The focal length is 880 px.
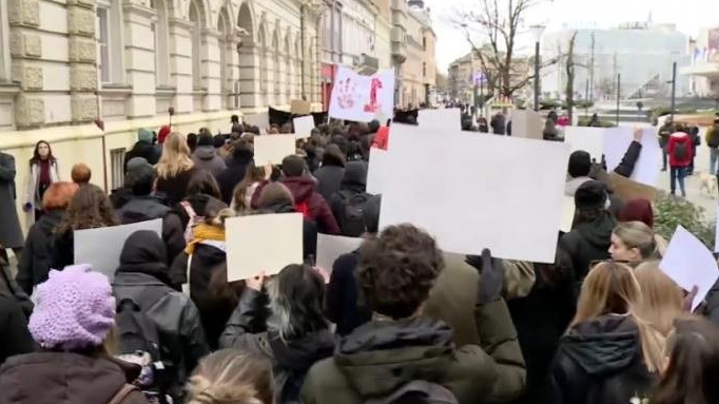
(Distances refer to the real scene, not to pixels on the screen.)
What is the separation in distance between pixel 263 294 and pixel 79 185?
2006 millimetres

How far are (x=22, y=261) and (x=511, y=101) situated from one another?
102 ft

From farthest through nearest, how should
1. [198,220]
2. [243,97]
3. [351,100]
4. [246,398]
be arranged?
[243,97], [351,100], [198,220], [246,398]

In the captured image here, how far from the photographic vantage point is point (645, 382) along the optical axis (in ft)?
10.4

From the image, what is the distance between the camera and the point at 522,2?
3294 centimetres

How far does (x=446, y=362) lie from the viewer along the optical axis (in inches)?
100

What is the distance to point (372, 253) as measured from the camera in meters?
2.80

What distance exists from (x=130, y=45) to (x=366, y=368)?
1585cm

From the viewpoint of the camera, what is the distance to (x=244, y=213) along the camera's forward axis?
5.51 metres

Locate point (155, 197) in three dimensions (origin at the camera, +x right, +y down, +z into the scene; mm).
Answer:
(-1495, -31, 6443)

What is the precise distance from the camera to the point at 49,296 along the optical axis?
2.79 meters

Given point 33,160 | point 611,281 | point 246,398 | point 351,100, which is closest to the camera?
point 246,398

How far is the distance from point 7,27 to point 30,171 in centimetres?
216

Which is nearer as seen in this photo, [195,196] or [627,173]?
[195,196]

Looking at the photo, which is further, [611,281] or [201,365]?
[611,281]

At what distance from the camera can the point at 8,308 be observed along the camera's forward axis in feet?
11.3

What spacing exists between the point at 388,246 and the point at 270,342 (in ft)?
2.72

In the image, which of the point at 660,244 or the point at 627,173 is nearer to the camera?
the point at 660,244

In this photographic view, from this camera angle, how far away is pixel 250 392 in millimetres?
2474

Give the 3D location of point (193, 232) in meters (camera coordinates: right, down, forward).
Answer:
(-0.99, 0.18, 5.23)

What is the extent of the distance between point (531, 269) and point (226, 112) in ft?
74.1

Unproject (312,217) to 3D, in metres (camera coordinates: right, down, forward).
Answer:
(-0.36, 0.12, 6.66)

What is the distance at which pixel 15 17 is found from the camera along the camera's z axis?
12.5 m
